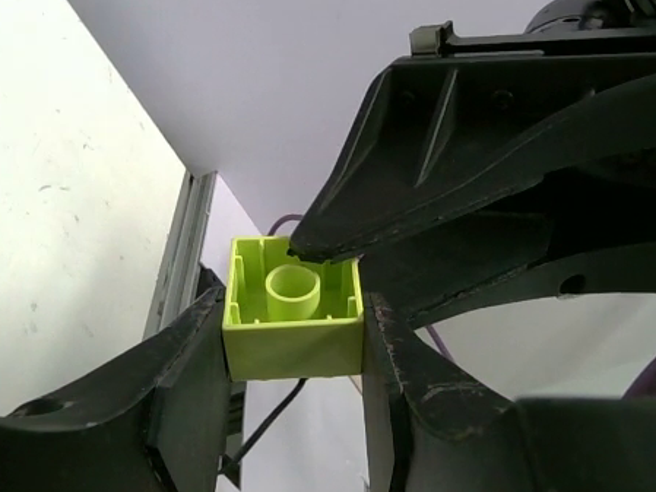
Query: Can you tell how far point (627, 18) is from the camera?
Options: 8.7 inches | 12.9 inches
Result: 8.7 inches
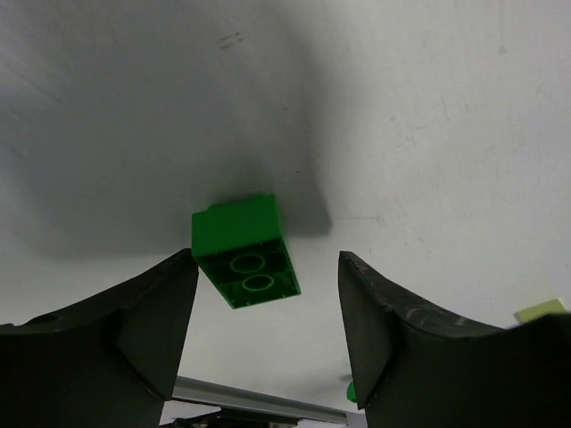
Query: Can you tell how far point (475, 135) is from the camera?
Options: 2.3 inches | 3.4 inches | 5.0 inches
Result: 5.0 inches
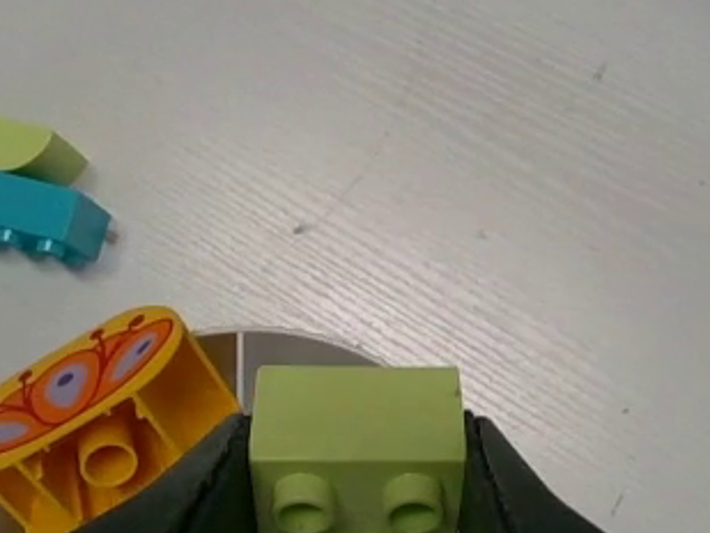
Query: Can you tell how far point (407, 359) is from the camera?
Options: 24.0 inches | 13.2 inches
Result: 13.2 inches
